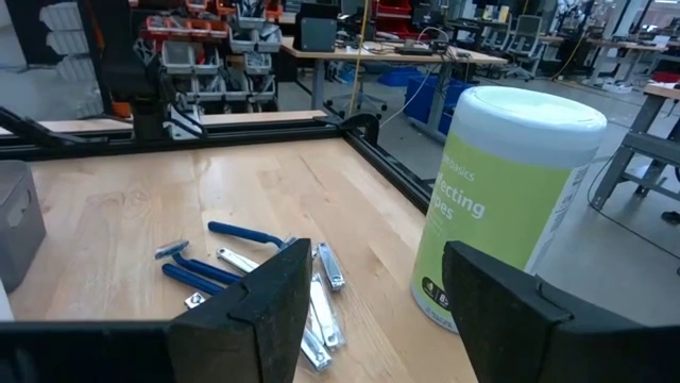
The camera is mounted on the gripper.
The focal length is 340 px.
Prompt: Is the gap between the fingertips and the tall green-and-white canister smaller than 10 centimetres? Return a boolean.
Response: False

